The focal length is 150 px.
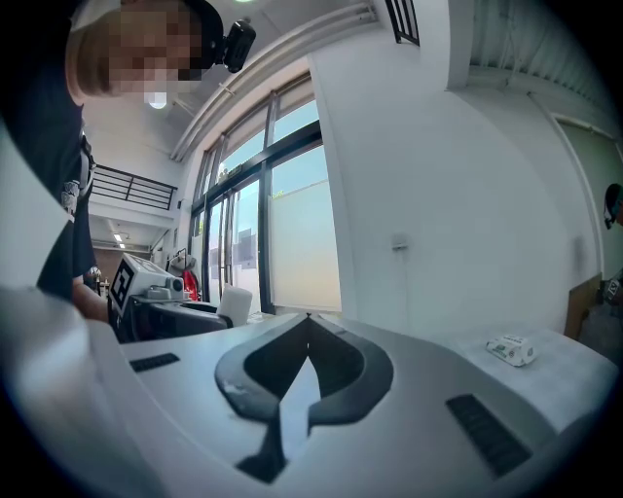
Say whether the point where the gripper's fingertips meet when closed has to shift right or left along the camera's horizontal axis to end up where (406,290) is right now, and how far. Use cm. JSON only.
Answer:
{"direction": "right", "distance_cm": 52.6}

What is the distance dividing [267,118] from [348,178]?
2163 mm

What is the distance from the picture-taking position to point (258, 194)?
5.772 feet

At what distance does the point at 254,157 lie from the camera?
6.063ft

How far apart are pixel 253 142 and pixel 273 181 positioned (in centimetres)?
126.2

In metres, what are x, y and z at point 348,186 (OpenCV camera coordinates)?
(0.248, -0.398, 0.923)

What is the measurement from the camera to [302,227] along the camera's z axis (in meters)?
1.46

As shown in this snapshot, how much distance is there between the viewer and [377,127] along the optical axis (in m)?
0.85

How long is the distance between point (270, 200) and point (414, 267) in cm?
162.8

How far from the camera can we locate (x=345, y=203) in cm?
91.3

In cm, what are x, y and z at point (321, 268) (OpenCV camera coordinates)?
(9.0, 20.7, 130.7)

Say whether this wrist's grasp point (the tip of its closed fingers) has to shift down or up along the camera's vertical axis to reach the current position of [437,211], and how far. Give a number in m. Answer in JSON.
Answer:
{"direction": "up", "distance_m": 0.245}

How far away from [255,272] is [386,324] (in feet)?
4.84

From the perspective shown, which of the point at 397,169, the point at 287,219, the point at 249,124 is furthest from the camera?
the point at 249,124

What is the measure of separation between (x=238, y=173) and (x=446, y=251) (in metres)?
2.53

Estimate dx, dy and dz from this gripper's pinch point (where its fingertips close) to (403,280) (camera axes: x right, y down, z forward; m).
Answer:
(0.511, 0.138, 0.615)

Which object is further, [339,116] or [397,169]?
[339,116]

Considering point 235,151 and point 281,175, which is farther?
point 235,151

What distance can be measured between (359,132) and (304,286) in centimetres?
139.3

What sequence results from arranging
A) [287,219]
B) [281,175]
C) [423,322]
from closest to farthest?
[423,322] < [287,219] < [281,175]

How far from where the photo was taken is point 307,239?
141.9cm

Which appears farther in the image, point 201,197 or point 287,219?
point 201,197

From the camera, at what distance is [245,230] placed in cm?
186.7

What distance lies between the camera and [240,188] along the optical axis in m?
2.07

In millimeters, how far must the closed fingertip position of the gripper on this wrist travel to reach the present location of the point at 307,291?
1310

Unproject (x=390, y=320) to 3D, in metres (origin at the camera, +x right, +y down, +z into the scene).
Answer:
(0.449, 0.423, 0.724)

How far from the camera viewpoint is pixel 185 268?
78.82 inches
